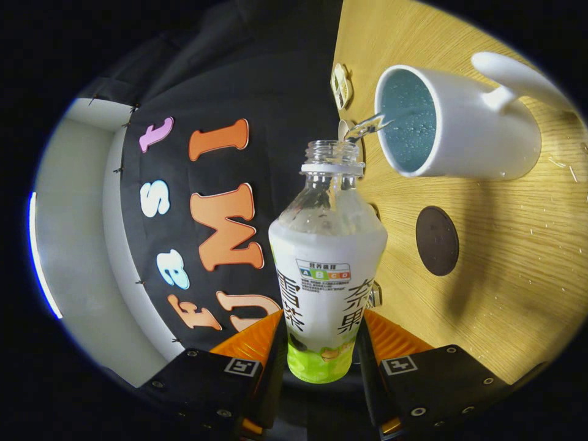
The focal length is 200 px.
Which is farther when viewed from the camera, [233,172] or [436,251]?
[233,172]

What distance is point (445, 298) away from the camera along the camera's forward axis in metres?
0.204

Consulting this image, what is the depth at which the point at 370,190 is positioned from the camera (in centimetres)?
46.7

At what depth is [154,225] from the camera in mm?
807

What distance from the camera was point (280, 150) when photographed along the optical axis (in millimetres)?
668

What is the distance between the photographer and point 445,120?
0.058 m

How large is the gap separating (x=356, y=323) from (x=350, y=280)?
4.5 centimetres

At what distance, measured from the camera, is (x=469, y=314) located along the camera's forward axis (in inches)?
5.85

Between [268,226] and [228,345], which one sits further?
[268,226]

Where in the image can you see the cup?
(452, 119)

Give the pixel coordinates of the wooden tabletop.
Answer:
[513,264]

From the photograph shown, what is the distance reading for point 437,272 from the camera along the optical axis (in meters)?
0.225

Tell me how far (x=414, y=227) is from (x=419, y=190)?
72mm

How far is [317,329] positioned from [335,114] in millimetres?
753

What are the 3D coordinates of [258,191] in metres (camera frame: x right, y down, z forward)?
(-0.125, -0.116, 0.690)

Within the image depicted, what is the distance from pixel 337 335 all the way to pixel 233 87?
1022 mm

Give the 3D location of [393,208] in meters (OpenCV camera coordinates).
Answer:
(0.190, -0.028, 0.353)

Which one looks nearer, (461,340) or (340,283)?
(340,283)

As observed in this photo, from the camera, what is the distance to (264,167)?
681 mm
